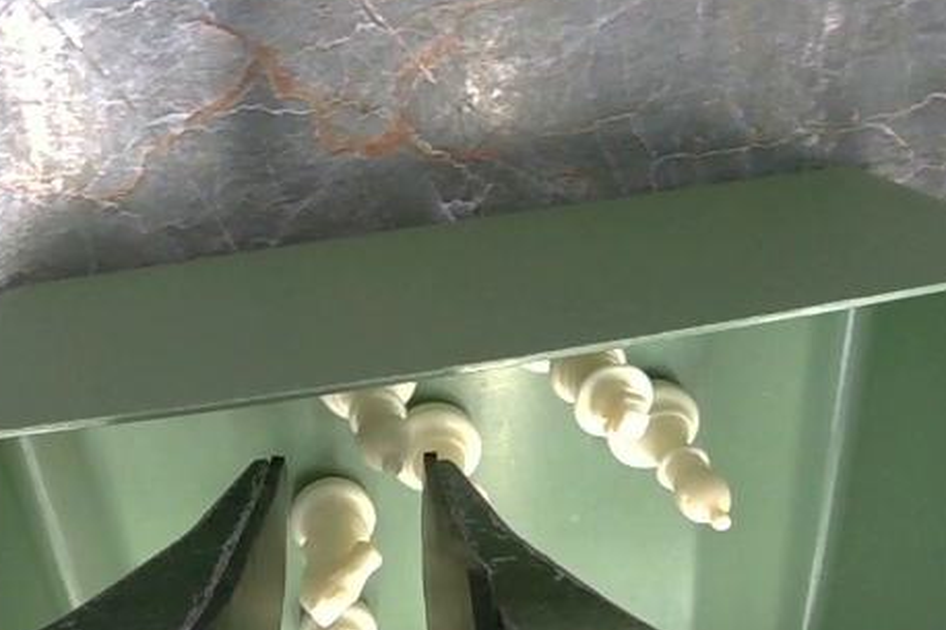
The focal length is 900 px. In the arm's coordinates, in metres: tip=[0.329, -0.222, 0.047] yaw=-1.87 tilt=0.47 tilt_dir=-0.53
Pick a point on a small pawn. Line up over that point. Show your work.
Small pawn: pixel (333, 505)
Going straight down, the gripper lands at: (339, 416)
Offset right in the image ~ -0.001 m
Offset up in the image ~ -0.023 m
Image right, in the arm's axes = (cos(yaw), sin(yaw)) = (cos(-1.87), sin(-1.87)) = (-0.295, -0.956)
Image up, in the arm's axes = (-sin(yaw), cos(yaw)) = (0.956, -0.295)
Move = offset right * image right + offset up * image up = -0.001 * (-0.295, -0.956) + (-0.023) * (0.956, -0.295) = (-0.022, 0.008) m
Goal = tip + move = (0.329, -0.222) + (-0.022, 0.008) = (0.307, -0.214) m
Length of the move = sqrt((-0.022)**2 + 0.008**2) = 0.023 m
Lined up to begin with (within 0.02 m)? 0.023 >= 0.02, so no
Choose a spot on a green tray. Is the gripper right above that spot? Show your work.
Green tray: pixel (899, 345)
Going straight down, the gripper lands at: (339, 416)
Offset right in the image ~ 0.113 m
Offset up in the image ~ 0.009 m
Image right, in the arm's axes = (cos(yaw), sin(yaw)) = (cos(-1.87), sin(-1.87)) = (-0.295, -0.956)
Image up, in the arm's axes = (-sin(yaw), cos(yaw)) = (0.956, -0.295)
Move = offset right * image right + offset up * image up = 0.113 * (-0.295, -0.956) + 0.009 * (0.956, -0.295) = (-0.025, -0.111) m
Goal = tip + move = (0.329, -0.222) + (-0.025, -0.111) = (0.304, -0.333) m
Length of the move = sqrt((-0.025)**2 + (-0.111)**2) = 0.114 m
Lined up (within 0.02 m)? 0.114 >= 0.02, so no
